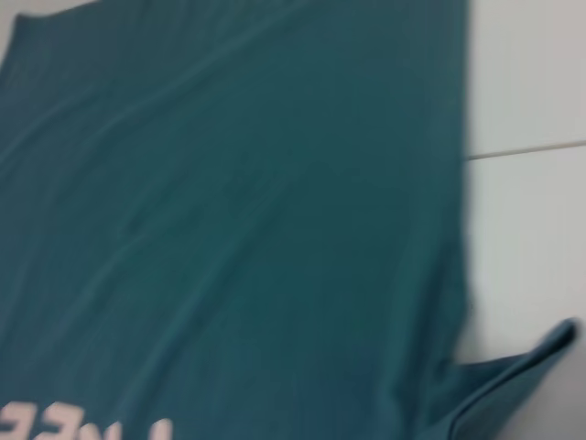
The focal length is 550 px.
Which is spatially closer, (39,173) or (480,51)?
(480,51)

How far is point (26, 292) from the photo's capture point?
452 mm

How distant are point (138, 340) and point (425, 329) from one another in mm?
198

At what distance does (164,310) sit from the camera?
15.39 inches

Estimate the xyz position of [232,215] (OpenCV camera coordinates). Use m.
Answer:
(-0.050, -0.005, 0.413)

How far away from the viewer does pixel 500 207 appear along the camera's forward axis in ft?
1.111

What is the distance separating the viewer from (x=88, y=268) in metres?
0.440

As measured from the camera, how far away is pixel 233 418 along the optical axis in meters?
0.332

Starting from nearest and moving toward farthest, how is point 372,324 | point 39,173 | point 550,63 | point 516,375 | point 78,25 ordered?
point 516,375
point 372,324
point 550,63
point 39,173
point 78,25

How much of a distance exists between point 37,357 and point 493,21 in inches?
16.49

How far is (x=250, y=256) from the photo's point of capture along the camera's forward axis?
1.270 ft

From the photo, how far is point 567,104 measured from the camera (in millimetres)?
356

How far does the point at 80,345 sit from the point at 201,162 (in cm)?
16.6

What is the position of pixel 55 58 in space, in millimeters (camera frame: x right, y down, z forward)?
(-272, -183, 627)

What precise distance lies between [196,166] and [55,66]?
27.6 cm

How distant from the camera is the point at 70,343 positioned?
1.340ft

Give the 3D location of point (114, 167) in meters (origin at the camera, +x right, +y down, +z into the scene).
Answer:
(-0.162, -0.048, 0.491)

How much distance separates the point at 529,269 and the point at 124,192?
0.323 meters

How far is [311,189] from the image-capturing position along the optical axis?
1.304 feet

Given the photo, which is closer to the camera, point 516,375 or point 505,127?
point 516,375

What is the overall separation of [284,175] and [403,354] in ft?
0.547

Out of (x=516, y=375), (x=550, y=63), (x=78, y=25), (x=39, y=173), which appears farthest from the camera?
(x=78, y=25)

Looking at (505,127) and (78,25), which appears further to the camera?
(78,25)
